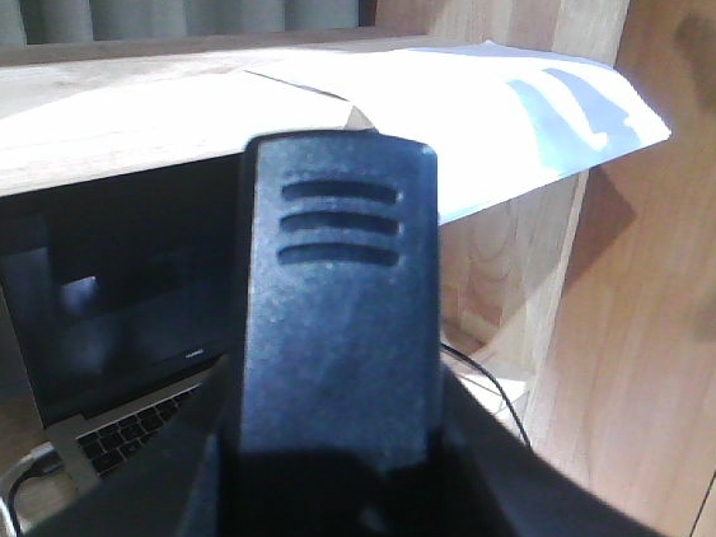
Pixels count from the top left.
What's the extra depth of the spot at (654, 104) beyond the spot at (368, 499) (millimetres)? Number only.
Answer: 568
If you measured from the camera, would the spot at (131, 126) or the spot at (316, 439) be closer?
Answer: spot at (316, 439)
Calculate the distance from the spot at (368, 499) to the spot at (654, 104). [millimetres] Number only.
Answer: 672
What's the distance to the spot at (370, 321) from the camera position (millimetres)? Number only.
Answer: 91
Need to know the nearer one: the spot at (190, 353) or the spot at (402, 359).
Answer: spot at (402, 359)
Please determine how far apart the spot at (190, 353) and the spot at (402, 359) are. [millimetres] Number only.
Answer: 582
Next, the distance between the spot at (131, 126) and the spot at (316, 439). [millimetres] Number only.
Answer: 256
